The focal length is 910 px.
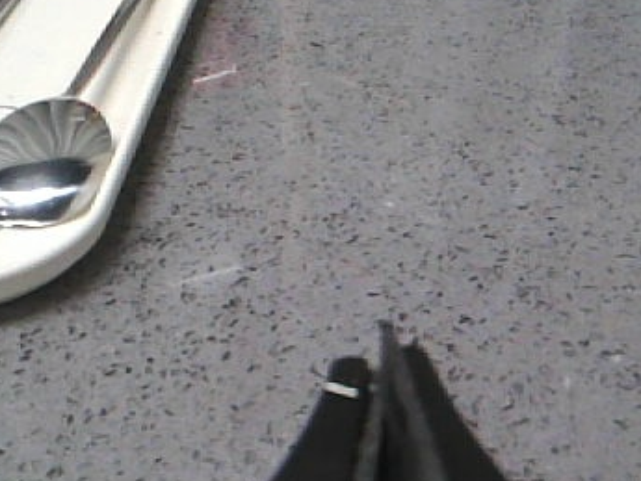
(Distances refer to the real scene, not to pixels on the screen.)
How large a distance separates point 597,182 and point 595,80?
0.07 m

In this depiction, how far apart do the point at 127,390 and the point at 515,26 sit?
9.35 inches

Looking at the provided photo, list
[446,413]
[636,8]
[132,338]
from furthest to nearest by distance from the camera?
[636,8], [132,338], [446,413]

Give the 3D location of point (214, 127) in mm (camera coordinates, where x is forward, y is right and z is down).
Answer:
(295, -34, -37)

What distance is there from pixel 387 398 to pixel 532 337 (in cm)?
12.5

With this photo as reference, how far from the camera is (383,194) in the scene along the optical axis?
0.27 meters

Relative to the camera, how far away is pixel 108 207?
238 mm

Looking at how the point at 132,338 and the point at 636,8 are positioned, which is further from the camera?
the point at 636,8

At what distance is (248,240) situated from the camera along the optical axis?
24.6 cm

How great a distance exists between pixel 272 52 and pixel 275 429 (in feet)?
0.61

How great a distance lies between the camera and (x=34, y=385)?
8.00 inches

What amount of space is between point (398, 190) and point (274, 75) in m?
0.09

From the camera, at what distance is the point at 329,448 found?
9.0 centimetres

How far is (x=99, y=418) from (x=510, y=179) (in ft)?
0.46

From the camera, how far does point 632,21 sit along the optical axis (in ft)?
1.22

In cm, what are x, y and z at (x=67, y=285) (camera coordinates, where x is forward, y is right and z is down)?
(23.1, -6.2, 1.1)

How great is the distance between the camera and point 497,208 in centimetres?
25.9

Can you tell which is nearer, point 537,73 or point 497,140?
point 497,140

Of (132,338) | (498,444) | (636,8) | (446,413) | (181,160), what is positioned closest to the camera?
(446,413)

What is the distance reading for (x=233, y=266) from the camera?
0.24m

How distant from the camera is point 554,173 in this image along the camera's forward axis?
0.899 ft

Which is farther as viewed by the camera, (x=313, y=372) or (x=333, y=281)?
(x=333, y=281)

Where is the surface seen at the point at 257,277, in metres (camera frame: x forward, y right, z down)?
(0.233, -0.016, 0.009)
